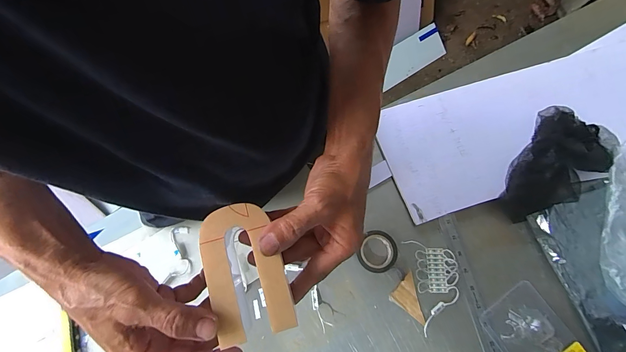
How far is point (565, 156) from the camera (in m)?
0.471
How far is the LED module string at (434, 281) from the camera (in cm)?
46.2
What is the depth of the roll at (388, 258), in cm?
46.8
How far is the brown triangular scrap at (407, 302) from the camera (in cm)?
45.9
